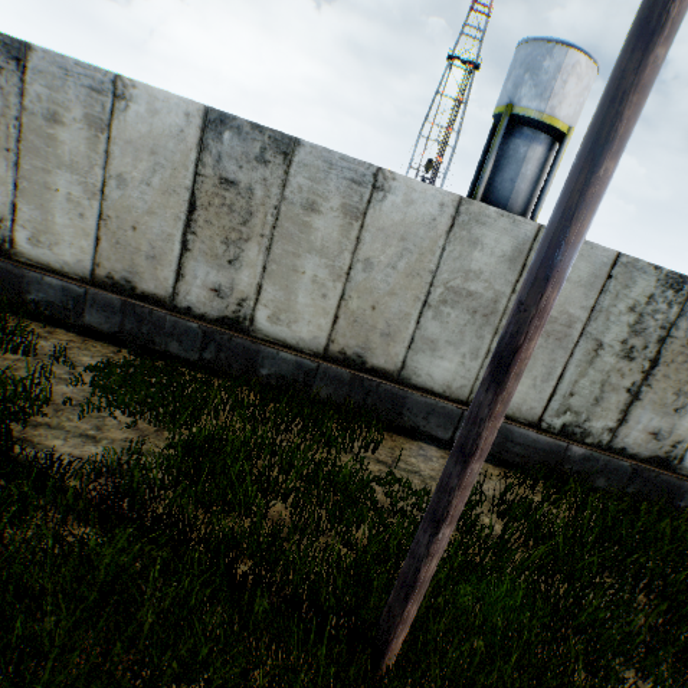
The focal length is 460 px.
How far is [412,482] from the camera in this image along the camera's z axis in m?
6.23

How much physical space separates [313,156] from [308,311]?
2.19m

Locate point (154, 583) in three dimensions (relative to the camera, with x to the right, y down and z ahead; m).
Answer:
(-1.34, 1.71, 3.33)

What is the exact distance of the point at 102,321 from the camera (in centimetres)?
758

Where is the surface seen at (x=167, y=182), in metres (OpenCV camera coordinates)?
(-2.47, -2.29, 6.94)

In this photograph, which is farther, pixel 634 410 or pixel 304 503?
pixel 634 410

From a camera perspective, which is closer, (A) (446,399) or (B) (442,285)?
(B) (442,285)

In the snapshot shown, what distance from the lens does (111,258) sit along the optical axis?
734 cm

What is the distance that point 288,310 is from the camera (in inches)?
284

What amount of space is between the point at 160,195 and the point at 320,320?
2870 mm

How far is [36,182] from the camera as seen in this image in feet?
23.5

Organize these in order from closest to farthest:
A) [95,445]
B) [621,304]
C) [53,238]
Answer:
1. [95,445]
2. [621,304]
3. [53,238]

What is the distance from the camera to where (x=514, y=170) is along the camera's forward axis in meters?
22.5

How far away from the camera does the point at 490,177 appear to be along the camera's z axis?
23.2 metres

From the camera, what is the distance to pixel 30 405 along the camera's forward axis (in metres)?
5.45

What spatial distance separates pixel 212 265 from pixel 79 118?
2.55 meters

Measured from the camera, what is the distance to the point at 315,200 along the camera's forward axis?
674 cm

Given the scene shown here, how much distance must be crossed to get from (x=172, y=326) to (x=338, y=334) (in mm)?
2599

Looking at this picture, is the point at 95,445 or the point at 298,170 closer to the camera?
the point at 95,445

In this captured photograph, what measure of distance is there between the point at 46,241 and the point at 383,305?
5.11m

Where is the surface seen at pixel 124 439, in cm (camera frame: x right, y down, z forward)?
(-247, 110, 544)

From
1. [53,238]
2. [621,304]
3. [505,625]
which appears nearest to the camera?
[505,625]

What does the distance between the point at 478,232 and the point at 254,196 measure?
3254mm
